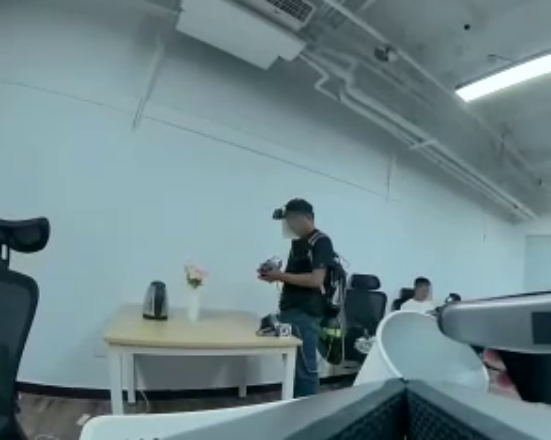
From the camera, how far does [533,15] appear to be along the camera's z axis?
5.019 feet

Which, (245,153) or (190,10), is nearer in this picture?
(190,10)

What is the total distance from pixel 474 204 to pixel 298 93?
337.6 centimetres

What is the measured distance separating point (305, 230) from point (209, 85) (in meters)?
1.618

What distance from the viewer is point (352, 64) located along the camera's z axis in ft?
7.794

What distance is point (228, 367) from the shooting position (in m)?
2.514

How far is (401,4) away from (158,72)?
2.191 meters

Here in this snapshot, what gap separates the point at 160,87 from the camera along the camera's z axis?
7.995ft

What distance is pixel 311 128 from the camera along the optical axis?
9.605 feet

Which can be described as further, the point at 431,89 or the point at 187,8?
the point at 431,89

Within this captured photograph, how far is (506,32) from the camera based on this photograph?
6.039ft

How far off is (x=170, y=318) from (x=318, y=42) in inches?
93.82

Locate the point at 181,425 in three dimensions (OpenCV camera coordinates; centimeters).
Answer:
(-12.5, 22.4, 30.0)

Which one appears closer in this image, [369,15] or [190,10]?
[190,10]

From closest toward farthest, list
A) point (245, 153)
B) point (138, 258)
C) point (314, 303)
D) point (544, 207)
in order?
1. point (314, 303)
2. point (138, 258)
3. point (245, 153)
4. point (544, 207)

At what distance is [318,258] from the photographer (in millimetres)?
1890

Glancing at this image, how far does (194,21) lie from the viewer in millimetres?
2145

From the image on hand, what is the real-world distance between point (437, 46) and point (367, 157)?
4.793 feet

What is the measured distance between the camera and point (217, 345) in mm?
1461

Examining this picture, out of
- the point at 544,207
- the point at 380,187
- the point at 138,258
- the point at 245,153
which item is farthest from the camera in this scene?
the point at 544,207

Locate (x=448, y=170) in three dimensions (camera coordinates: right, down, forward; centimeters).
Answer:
(224.4, -72.3, 329.5)

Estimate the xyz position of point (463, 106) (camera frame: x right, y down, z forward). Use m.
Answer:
(1.772, -1.217, 2.318)

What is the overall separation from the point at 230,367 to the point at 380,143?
9.484 ft
